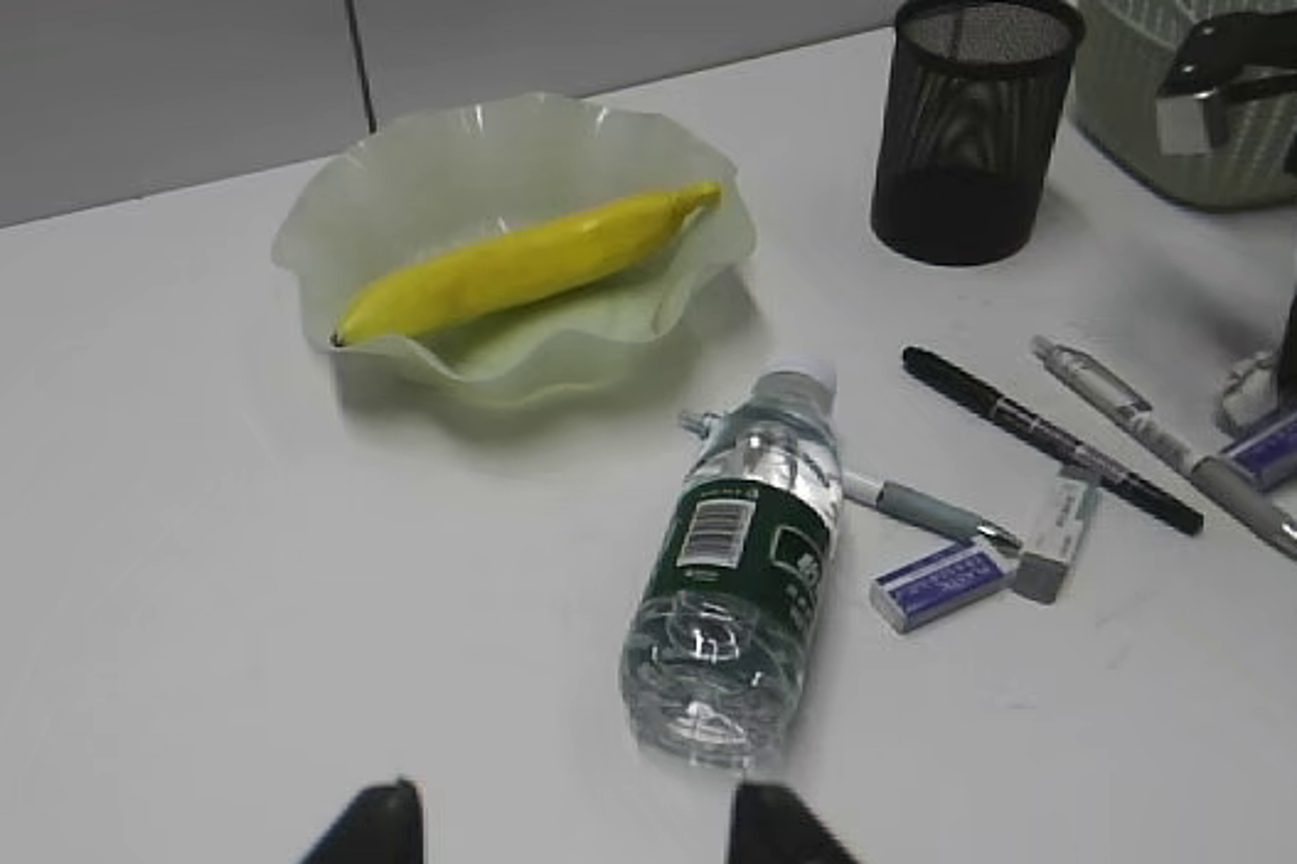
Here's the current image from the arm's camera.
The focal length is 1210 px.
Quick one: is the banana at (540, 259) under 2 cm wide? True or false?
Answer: false
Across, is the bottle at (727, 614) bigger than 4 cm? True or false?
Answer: true
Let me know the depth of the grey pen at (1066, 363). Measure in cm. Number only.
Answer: 53.0
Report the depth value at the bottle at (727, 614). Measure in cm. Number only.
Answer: 38.0
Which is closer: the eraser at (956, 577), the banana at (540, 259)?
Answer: eraser
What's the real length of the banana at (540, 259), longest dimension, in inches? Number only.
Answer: 6.7
